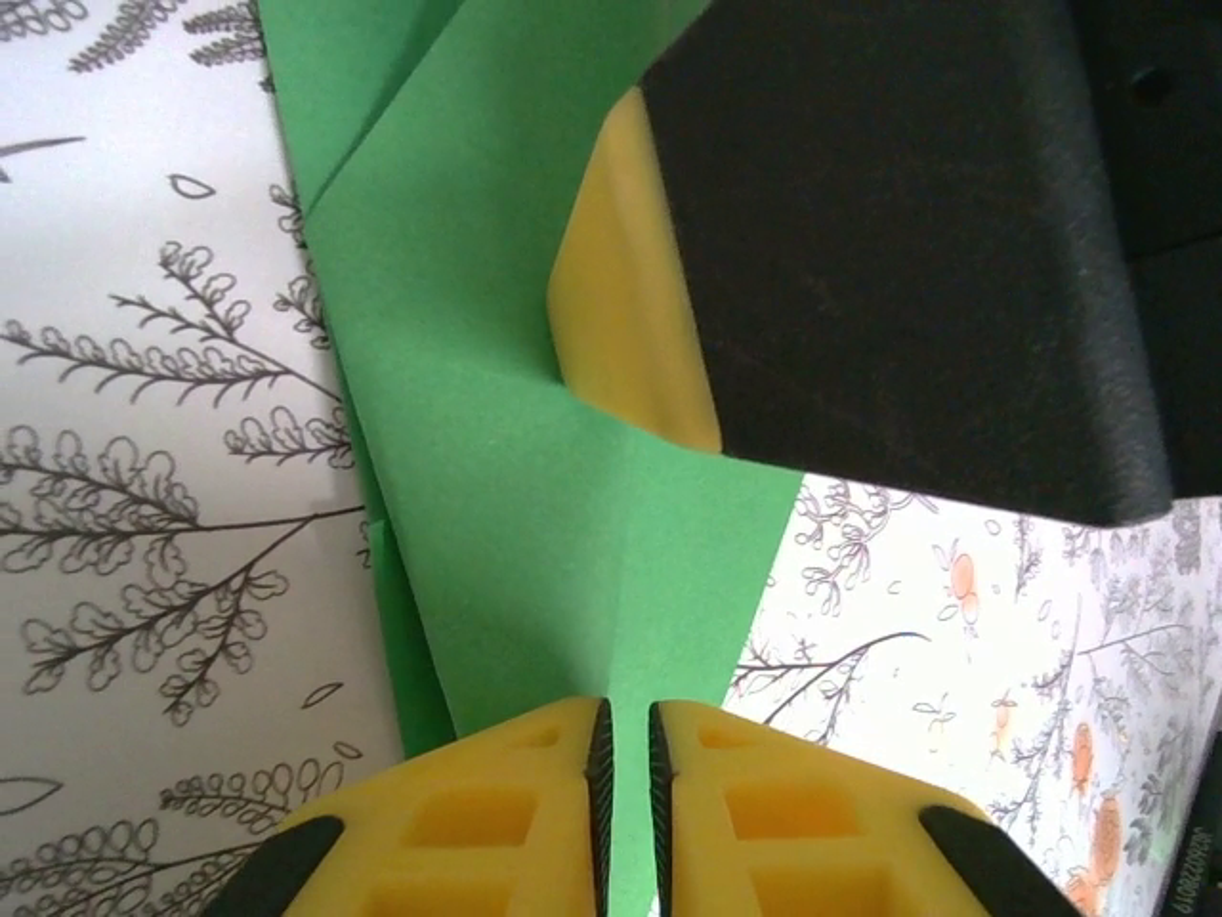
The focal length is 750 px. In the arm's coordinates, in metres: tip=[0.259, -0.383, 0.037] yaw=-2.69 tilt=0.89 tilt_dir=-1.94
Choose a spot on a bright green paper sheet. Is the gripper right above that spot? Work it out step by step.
Bright green paper sheet: at (587, 558)
Going straight down, the gripper lands at: (545, 709)
Error right in the image ≈ 0.006 m
Error up in the image ≈ 0.022 m
Image right, in the arm's axes = (cos(yaw), sin(yaw)) = (cos(-2.69), sin(-2.69)) = (-0.900, -0.436)
Image up, in the arm's axes = (-sin(yaw), cos(yaw)) = (0.436, -0.900)
Move = error right × image right + error up × image up = 0.006 × (-0.900, -0.436) + 0.022 × (0.436, -0.900) = (0.004, -0.022) m
Goal = tip + move = (0.259, -0.383) + (0.004, -0.022) = (0.263, -0.405) m
Distance to move = √(0.004² + (-0.022)²) = 0.022 m
Lined up (within 0.02 m)? 0.022 ≥ 0.02, so no
